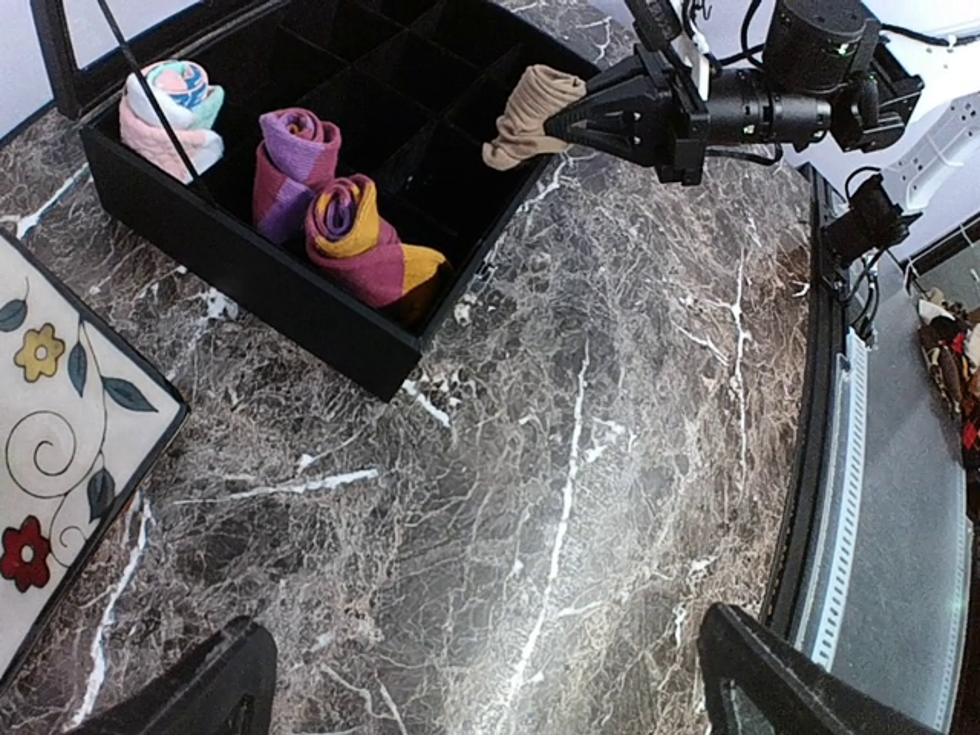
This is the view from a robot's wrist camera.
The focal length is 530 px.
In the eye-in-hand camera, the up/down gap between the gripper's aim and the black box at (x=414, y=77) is 149 mm up.
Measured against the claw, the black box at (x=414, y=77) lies left.
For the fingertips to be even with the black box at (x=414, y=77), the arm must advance 375 mm.
